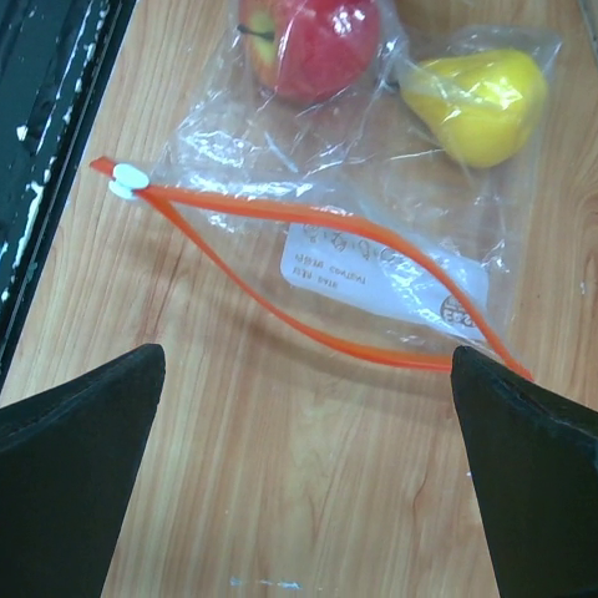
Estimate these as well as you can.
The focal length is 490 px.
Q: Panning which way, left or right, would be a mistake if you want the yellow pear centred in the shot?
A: left
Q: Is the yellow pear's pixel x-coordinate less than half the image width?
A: no
